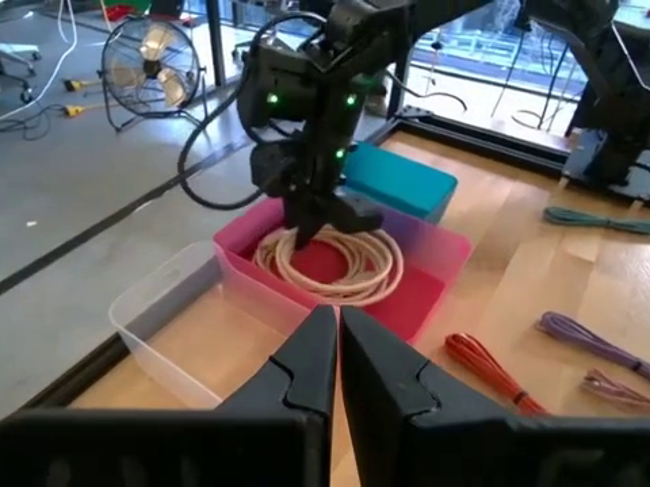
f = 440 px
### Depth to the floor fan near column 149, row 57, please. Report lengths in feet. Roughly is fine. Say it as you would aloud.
eight feet

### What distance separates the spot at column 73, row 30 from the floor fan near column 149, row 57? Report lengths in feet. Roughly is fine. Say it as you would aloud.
seven feet

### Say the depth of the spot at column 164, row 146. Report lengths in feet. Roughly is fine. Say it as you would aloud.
eight feet

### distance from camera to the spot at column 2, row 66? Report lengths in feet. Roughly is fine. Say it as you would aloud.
ten feet

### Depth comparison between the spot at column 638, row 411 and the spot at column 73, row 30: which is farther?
the spot at column 73, row 30

